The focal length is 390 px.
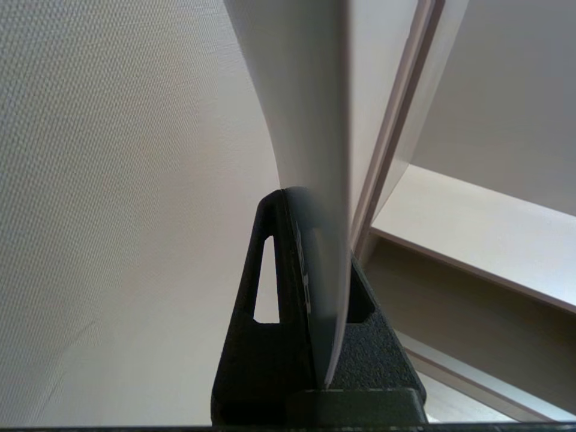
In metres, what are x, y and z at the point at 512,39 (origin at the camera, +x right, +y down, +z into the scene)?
(0.568, -0.449, 1.037)

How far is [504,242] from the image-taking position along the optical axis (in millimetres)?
1034

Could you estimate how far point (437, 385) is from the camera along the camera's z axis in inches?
43.47

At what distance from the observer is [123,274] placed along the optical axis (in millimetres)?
176

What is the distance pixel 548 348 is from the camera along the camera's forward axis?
1226mm

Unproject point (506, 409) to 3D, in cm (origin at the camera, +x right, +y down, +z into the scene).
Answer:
(58.3, 51.9, 107.6)

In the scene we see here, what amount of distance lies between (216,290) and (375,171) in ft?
2.144

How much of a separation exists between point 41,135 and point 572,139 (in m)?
1.283

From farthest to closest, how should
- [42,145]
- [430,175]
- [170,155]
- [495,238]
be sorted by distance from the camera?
[430,175] → [495,238] → [170,155] → [42,145]

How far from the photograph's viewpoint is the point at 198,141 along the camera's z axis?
0.198 metres

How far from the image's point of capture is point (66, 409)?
0.170m

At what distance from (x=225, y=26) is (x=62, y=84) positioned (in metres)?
0.095

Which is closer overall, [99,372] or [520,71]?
[99,372]

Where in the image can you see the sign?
(313, 119)

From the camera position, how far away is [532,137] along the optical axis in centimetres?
112.1

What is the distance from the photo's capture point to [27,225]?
11.9 cm

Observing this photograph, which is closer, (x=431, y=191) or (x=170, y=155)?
(x=170, y=155)

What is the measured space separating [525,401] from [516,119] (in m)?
0.757
